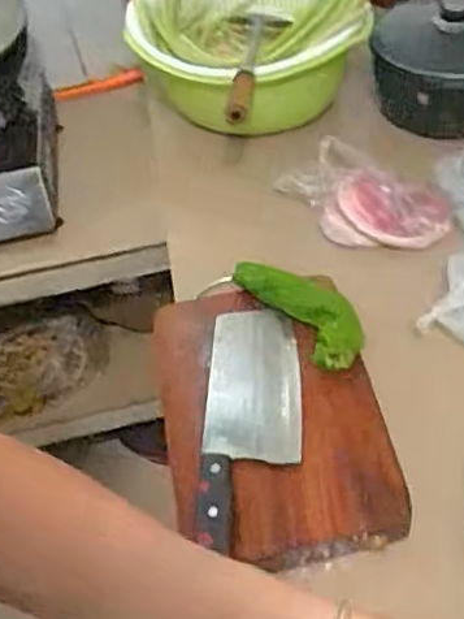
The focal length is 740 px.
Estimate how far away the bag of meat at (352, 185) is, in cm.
84.6
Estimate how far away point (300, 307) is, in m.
0.69
